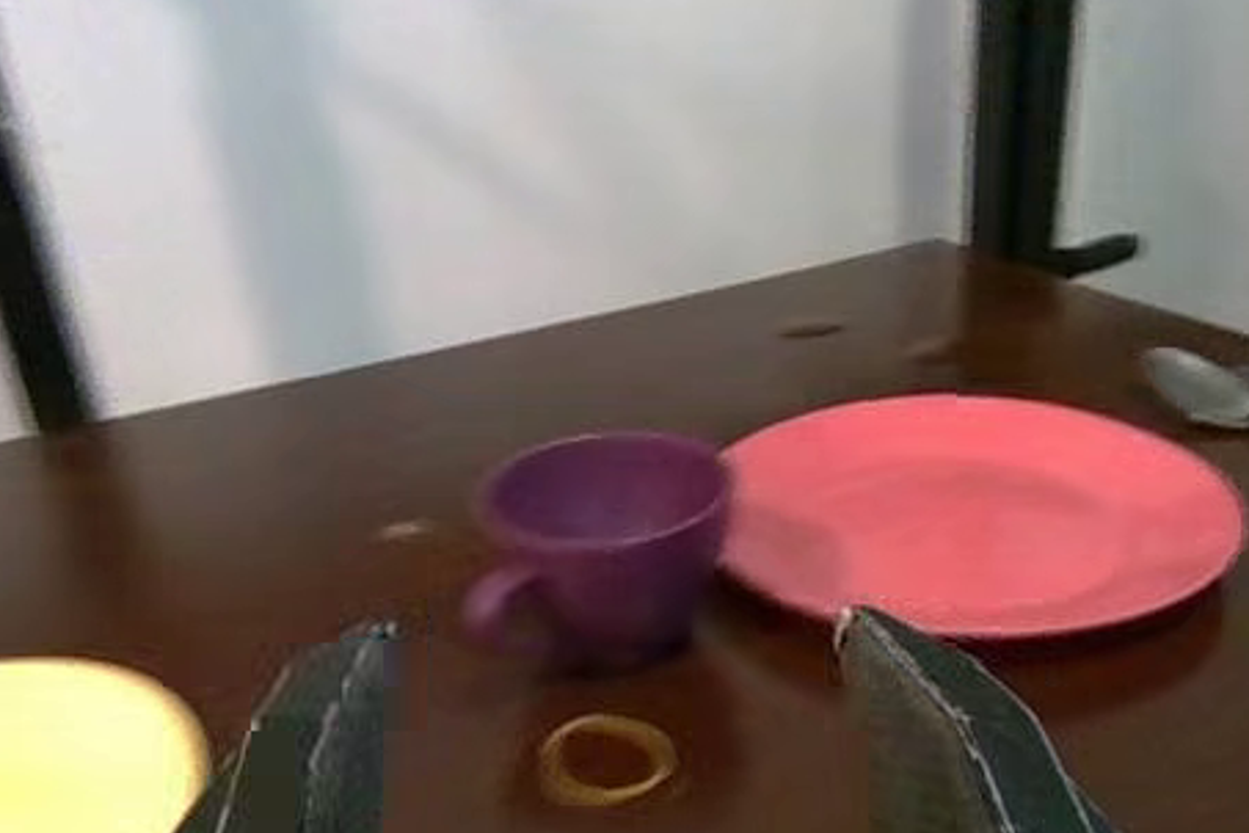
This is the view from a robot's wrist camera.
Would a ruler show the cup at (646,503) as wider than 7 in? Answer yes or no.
no
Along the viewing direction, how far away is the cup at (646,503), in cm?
It's roughly 40.8 cm from the lens.
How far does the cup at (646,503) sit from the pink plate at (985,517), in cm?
Just about 14.0 cm.
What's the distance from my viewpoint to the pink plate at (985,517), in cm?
The camera is 43.9 cm from the pink plate at (985,517).
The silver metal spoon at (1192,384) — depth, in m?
Its depth is about 0.515 m.
